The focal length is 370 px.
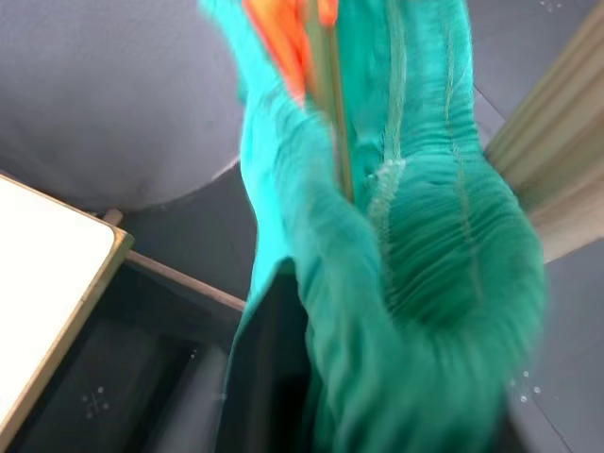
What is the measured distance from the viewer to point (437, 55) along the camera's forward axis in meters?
0.137

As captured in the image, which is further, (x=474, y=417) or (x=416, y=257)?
(x=416, y=257)

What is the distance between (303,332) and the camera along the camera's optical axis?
0.216 feet

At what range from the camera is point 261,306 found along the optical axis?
0.067 meters

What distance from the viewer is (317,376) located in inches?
2.54

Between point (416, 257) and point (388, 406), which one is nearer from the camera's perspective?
point (388, 406)

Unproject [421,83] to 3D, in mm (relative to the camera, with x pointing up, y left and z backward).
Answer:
(52, -45, -135)

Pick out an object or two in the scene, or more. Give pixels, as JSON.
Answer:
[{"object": "wire hanger", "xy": [330, 114]}]

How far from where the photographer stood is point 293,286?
6.8 cm

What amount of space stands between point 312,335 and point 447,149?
7.6cm

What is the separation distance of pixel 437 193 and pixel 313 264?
52 mm

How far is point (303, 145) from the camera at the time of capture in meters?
0.084

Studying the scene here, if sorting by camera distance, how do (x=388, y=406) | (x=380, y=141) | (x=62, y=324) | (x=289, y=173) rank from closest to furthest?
1. (x=388, y=406)
2. (x=289, y=173)
3. (x=380, y=141)
4. (x=62, y=324)

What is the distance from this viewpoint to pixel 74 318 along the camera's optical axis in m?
0.300

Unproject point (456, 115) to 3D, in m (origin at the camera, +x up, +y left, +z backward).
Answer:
(0.038, -0.055, -0.128)

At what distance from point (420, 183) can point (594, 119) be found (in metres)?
0.043

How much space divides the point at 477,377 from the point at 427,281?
2.3 cm

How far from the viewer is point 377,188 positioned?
0.120 meters
